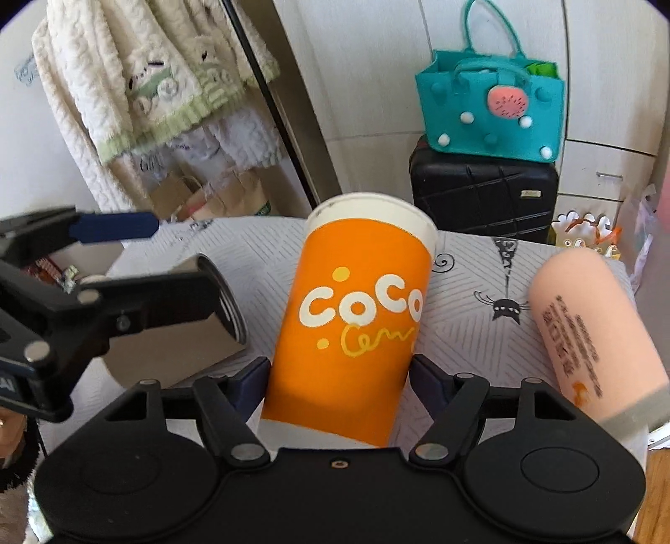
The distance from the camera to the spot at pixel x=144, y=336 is 17.2 cm.
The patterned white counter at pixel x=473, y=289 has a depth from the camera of 20.6 cm.
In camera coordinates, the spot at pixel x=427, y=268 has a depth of 14.9 cm.
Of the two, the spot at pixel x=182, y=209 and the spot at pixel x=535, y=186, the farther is the spot at pixel x=182, y=209.
